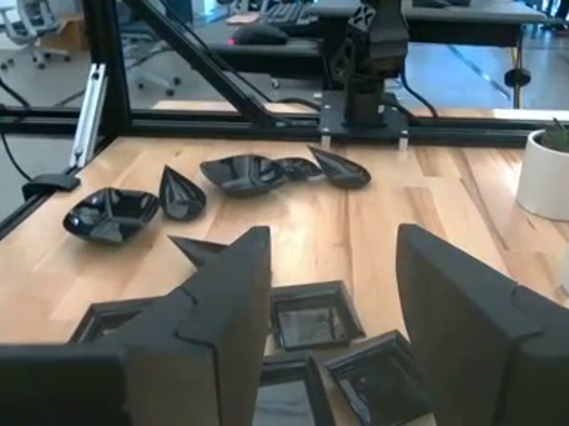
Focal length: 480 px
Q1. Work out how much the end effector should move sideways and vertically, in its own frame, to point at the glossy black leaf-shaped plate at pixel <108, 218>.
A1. left 189 millimeters, down 155 millimeters

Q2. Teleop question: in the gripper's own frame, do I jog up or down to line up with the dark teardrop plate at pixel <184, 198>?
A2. down

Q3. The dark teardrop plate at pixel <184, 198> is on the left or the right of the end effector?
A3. left

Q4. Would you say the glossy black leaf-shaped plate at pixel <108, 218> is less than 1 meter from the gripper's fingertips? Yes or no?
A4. yes

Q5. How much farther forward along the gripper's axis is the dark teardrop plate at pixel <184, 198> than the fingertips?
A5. 366 millimeters

